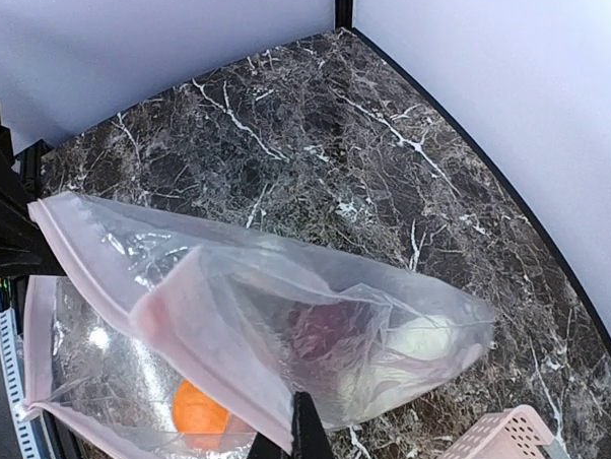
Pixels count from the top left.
- nearer the camera, the spot at [192, 55] or the spot at [477, 391]: The spot at [477, 391].
- est. distance the spot at [38, 451] to the spot at [192, 55]: 73.5 centimeters.
- sensor-to-spot at [198, 186] distance: 49.6 centimeters.
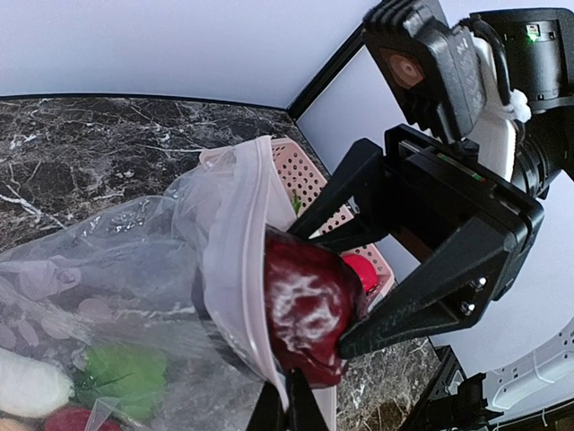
- nearer the camera, the spot at [45, 30] or the spot at [89, 399]: The spot at [89, 399].
- est. distance the spot at [45, 30] to the spot at [359, 409]: 72.0 centimeters.
- sensor-to-spot at [502, 65] distance: 8.2 centimeters.
